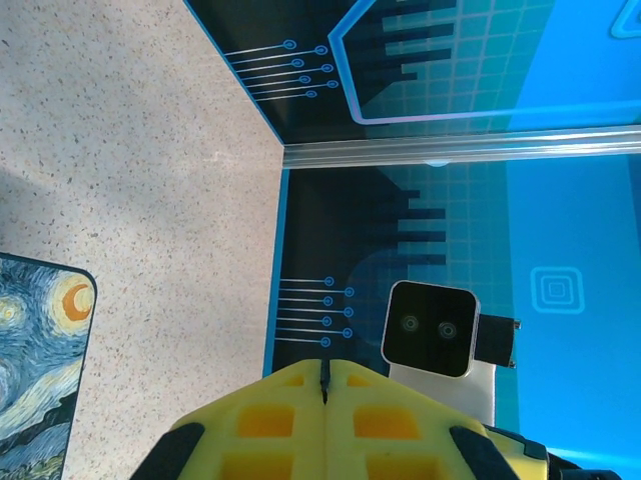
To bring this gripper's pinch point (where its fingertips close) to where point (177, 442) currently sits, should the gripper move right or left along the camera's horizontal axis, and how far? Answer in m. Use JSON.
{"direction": "left", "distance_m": 0.023}

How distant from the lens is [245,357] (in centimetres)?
58.6

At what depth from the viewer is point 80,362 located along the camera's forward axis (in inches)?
8.27

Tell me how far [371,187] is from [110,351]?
0.549m

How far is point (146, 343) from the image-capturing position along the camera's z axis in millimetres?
372

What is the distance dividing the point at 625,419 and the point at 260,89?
74.2 centimetres

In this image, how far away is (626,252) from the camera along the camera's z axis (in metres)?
0.625

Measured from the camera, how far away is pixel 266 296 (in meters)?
0.665

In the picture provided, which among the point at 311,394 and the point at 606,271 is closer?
the point at 311,394

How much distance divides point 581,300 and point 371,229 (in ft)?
1.197

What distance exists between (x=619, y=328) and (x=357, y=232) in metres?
0.448

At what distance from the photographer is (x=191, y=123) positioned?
44.7 cm

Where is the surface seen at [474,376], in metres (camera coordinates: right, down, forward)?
(0.071, 0.063, 0.179)

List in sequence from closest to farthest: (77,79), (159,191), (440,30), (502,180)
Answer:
(77,79), (159,191), (440,30), (502,180)

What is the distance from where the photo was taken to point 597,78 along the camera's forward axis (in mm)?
553

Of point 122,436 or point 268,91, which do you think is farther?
point 268,91

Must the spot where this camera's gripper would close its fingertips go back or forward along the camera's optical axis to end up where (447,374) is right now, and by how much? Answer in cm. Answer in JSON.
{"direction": "forward", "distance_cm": 8.4}

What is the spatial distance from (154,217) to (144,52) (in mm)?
158

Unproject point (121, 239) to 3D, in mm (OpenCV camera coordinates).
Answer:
(-175, 0, 341)

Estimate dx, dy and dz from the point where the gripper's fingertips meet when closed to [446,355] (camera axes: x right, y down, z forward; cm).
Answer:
(5.7, 2.0, 8.7)

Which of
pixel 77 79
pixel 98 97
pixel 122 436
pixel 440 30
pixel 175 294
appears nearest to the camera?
pixel 77 79

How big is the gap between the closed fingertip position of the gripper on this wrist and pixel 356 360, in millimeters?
619

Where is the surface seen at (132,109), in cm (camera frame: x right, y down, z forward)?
(-17.2, -11.9, 35.4)

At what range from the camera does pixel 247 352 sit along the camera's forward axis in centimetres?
59.4

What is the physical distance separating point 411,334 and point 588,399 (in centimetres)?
57.3

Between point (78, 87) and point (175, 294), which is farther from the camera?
point (175, 294)

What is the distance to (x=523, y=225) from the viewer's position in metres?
0.675
